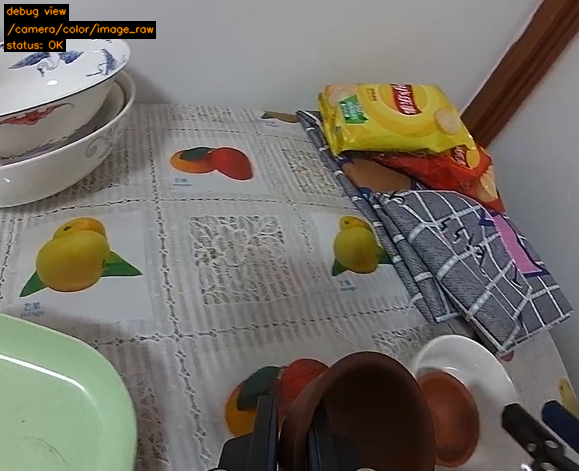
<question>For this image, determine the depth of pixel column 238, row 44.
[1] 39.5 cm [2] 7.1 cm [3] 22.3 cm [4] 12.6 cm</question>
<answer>1</answer>
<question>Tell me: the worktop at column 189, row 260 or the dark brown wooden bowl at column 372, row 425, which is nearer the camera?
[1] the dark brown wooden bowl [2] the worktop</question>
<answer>1</answer>
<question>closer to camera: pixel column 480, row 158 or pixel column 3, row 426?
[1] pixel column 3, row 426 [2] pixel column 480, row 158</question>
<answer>1</answer>
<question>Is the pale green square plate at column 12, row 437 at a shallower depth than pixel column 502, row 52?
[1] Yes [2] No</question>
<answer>1</answer>
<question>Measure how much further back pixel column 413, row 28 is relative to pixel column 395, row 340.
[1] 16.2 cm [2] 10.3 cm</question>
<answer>1</answer>
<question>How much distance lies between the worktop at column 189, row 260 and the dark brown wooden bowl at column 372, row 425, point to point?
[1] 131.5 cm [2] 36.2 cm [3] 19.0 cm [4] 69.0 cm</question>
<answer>3</answer>
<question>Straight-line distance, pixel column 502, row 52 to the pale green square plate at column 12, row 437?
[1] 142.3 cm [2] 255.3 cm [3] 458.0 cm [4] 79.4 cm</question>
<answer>4</answer>
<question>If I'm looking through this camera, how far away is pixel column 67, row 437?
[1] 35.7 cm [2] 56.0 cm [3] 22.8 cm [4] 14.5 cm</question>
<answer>4</answer>
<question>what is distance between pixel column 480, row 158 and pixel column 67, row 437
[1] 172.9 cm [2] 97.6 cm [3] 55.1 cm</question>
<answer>3</answer>
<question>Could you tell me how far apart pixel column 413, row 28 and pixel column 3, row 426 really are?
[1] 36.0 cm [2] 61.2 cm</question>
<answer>2</answer>
